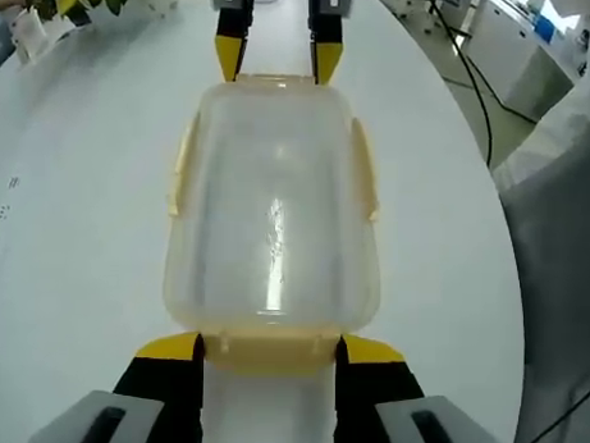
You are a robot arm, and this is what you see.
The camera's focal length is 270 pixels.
> Which is further into the scene, pixel (369, 23) or pixel (145, 329)?
pixel (369, 23)
> pixel (406, 213) vs pixel (218, 382), which is further away
pixel (406, 213)
> depth of pixel (296, 63)
Roughly is fine.
about 32 centimeters
> Looking at this photo, what's the depth of pixel (161, 225)? Roughly is fine.
about 21 centimeters
